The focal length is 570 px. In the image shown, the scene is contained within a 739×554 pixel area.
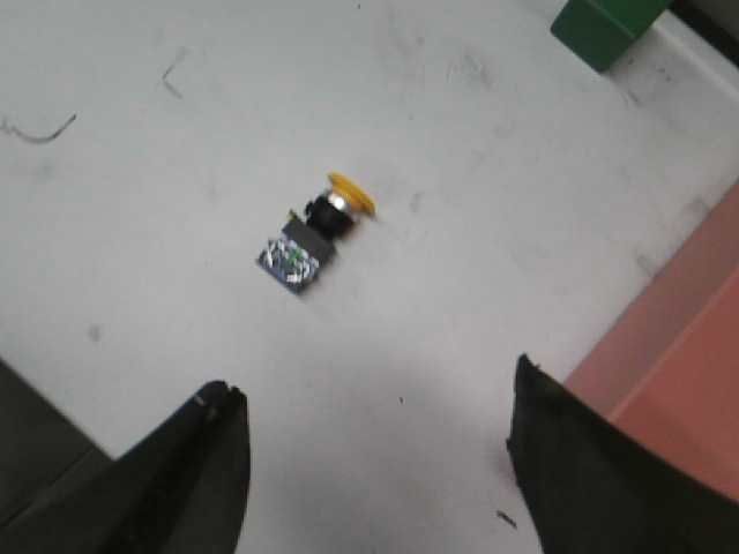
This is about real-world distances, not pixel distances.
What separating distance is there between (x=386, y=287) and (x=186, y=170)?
0.501ft

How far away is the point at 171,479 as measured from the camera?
0.260 feet

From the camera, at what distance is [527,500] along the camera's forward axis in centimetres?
10.8

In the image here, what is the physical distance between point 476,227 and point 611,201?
0.306 ft

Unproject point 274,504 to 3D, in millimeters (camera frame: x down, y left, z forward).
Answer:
(150, 57, 357)

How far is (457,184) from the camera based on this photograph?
0.383 m

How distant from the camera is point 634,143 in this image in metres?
0.390

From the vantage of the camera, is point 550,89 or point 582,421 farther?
point 550,89

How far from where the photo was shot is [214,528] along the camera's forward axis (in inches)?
3.77

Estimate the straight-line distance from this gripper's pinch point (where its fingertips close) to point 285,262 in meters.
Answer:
0.238

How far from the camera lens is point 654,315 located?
1.069ft

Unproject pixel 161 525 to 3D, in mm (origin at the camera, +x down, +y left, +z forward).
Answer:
(34, 27, 75)

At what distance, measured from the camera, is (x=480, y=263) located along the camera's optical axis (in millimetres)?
379

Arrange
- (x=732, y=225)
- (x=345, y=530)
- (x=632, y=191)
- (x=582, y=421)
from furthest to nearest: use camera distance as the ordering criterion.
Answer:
(x=632, y=191), (x=345, y=530), (x=732, y=225), (x=582, y=421)

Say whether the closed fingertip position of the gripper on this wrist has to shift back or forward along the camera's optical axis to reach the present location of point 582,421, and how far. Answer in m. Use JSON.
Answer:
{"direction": "back", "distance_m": 0.027}

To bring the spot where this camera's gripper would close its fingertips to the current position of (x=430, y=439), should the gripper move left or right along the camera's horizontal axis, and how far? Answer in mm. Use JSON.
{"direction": "right", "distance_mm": 38}

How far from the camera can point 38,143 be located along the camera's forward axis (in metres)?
0.373

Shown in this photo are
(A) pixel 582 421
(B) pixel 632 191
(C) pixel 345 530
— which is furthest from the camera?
(B) pixel 632 191

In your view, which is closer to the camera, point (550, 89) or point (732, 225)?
point (732, 225)

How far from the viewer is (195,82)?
382 mm

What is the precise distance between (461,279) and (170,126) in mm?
218

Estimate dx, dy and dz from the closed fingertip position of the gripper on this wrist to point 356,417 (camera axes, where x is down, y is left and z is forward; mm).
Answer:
(66, 9, 248)

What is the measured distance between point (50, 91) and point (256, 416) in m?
0.252

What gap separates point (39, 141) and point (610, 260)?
0.383 meters

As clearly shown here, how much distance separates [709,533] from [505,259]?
1.064 feet

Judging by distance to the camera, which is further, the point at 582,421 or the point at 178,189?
the point at 178,189

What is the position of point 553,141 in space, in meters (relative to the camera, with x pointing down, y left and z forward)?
(-0.083, -0.128, 0.389)
